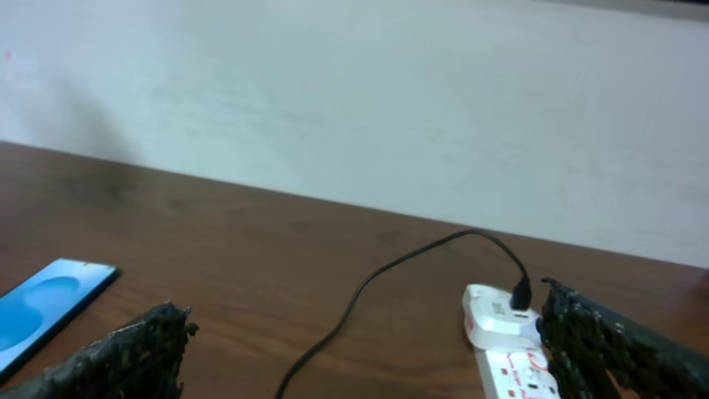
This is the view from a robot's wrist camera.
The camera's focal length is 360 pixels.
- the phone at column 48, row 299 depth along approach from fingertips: 202 mm
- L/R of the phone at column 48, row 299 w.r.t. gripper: left
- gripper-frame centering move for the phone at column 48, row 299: left by 299 mm, down by 165 mm
